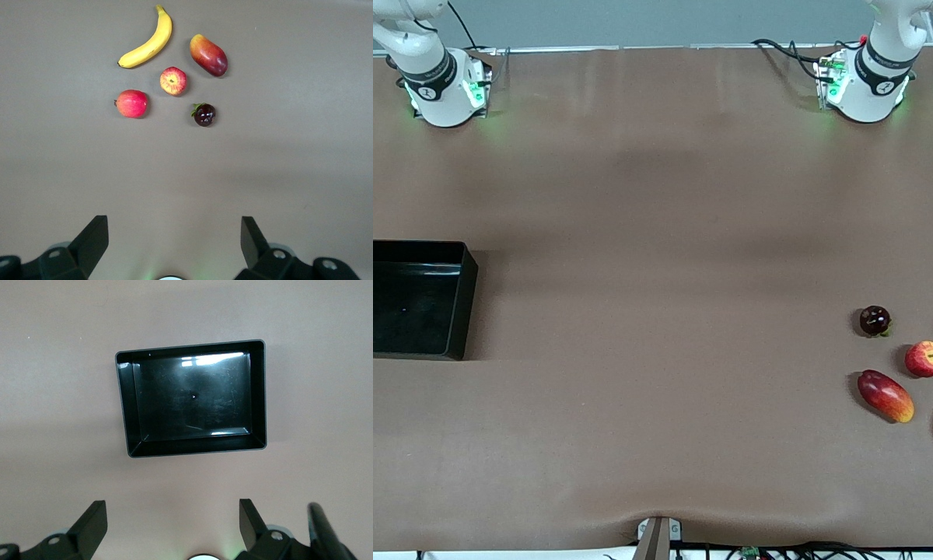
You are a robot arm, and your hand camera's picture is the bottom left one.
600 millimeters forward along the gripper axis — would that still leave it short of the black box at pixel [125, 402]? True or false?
false
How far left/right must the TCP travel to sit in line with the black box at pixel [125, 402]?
131 millimeters to the left
